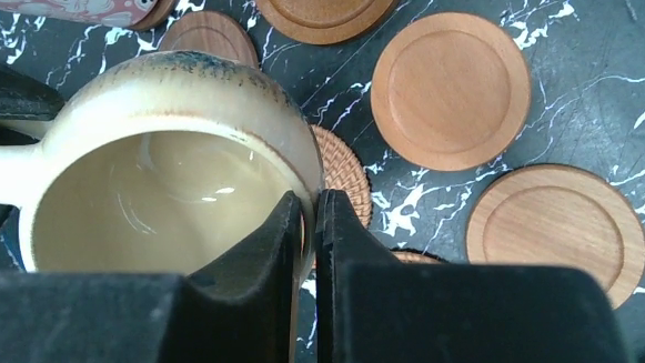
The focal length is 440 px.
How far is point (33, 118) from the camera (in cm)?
14.4
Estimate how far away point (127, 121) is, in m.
0.118
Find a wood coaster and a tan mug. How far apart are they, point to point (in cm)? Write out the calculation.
Wood coaster: pixel (451, 93), depth ≈ 24.7 cm
Tan mug: pixel (174, 152), depth ≈ 18.1 cm
Offset in the image plane ≈ 13.6 cm
Depth offset = 24.7 - 18.1 = 6.6 cm
Straight-line distance = sqrt(offset in the image plane^2 + depth offset^2) = sqrt(13.6^2 + 6.6^2) = 15.1 cm
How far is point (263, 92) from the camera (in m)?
0.140
